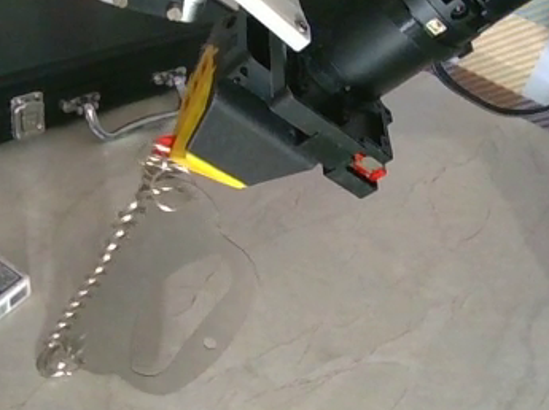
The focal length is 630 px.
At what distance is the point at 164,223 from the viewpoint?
0.480m

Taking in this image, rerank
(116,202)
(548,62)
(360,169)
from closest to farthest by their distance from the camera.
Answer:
1. (360,169)
2. (116,202)
3. (548,62)

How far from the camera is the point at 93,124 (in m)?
0.524

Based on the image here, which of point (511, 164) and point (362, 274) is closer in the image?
point (362, 274)

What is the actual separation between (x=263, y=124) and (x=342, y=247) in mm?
266

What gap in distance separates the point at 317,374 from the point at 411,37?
257 millimetres

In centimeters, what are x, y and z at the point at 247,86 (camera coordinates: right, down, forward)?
(-1.1, -4.7, 24.2)

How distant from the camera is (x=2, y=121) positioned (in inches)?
19.03

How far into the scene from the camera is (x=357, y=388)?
1.340ft

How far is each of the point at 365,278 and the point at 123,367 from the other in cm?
19.1

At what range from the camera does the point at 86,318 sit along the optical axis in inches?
15.95

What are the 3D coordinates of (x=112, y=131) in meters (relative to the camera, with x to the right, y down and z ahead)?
(-0.144, -0.066, 0.547)

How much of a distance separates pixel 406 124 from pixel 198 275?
30.7 cm

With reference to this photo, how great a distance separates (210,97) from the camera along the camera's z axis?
244 millimetres

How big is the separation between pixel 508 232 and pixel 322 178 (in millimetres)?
166

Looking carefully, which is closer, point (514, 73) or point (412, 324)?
point (412, 324)

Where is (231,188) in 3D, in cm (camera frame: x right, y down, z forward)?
(-3.6, -1.5, 52.4)

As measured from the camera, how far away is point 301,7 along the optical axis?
0.738 ft

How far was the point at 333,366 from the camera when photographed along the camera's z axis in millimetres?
417

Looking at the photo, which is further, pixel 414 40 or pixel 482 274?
pixel 482 274

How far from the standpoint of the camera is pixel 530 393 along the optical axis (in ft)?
1.418

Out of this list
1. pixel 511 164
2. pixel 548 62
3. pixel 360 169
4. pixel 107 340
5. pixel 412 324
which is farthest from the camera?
pixel 548 62

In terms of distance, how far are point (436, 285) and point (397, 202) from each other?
9.1cm
